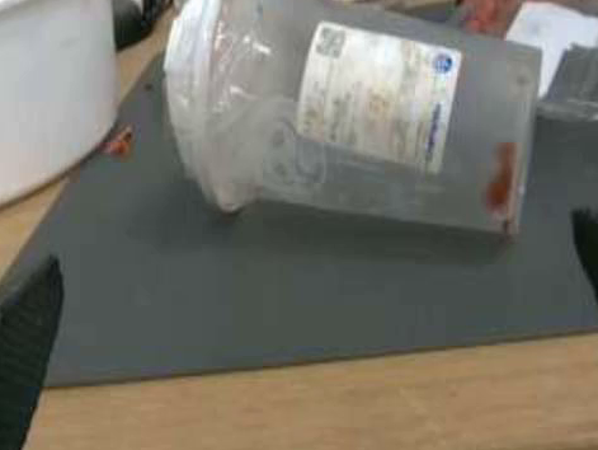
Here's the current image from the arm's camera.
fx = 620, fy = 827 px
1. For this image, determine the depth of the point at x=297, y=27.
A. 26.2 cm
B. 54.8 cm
A
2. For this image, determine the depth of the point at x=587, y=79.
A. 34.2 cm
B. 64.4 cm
A
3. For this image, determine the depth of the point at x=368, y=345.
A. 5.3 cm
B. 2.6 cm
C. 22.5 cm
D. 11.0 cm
C
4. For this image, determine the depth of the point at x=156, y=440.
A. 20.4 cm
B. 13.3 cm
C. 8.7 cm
A
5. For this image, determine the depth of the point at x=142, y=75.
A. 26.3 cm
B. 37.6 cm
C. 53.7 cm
C
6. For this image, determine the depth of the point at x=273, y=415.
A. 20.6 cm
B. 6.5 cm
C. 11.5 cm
A
